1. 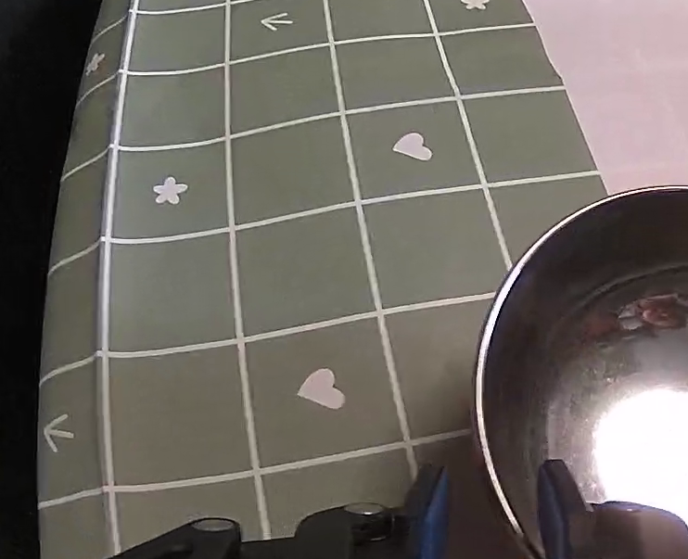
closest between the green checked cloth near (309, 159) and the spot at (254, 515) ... The spot at (254, 515)
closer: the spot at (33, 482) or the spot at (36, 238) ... The spot at (33, 482)
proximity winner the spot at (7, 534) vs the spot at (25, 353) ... The spot at (7, 534)
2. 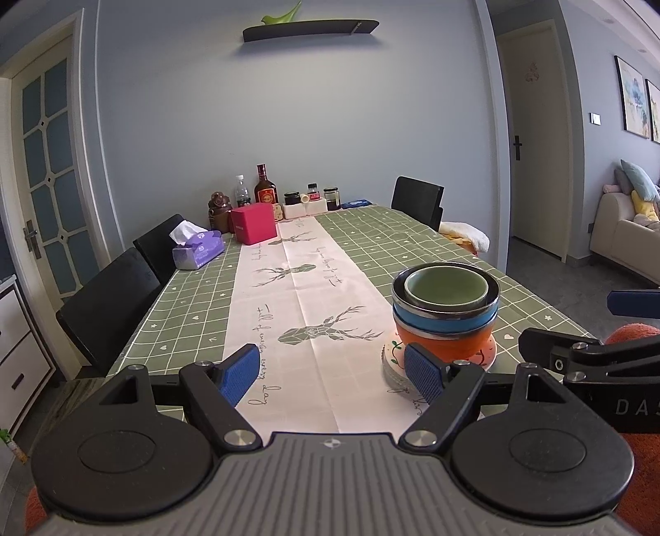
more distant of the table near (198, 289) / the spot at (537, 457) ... The table near (198, 289)
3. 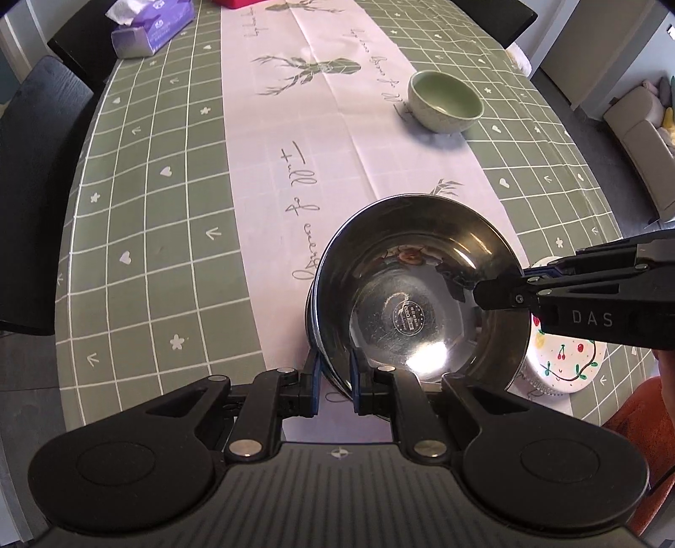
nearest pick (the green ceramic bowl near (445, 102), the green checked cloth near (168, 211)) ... The green checked cloth
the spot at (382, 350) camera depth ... 17 centimeters
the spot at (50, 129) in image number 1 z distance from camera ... 33 centimeters
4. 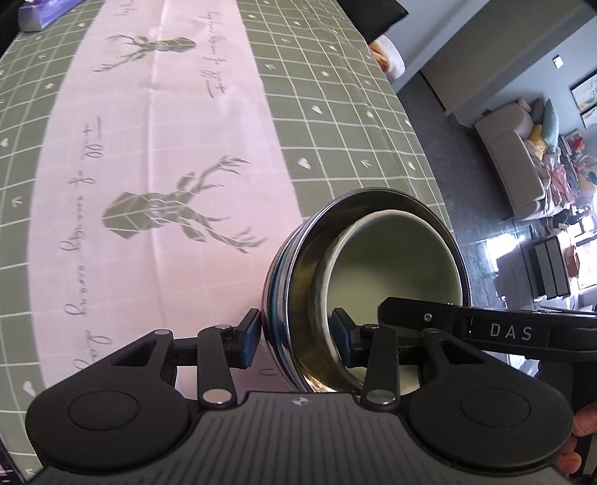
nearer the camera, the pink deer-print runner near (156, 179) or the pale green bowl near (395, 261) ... The pale green bowl
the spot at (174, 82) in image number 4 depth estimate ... 29 centimeters
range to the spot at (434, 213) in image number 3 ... 17 centimeters
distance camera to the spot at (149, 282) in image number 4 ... 22 centimeters
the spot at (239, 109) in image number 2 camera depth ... 120 centimeters
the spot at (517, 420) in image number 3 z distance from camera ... 6 centimeters
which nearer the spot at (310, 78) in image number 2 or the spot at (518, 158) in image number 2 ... The spot at (310, 78) in image number 2
